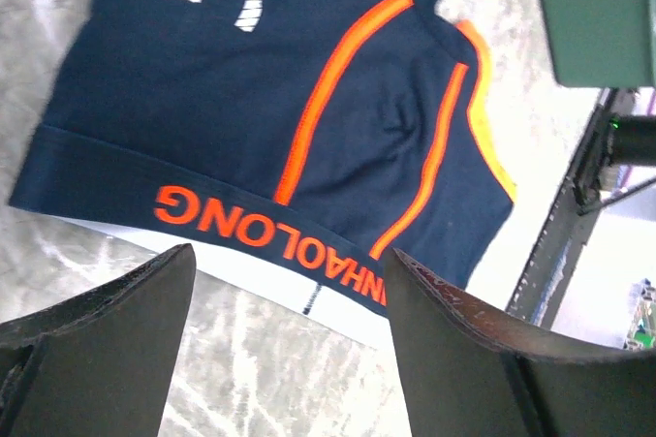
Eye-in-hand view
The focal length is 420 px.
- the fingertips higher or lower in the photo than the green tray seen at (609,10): lower
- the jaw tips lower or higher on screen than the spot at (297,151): lower
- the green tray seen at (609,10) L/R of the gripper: right
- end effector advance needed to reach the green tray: 10.5 in
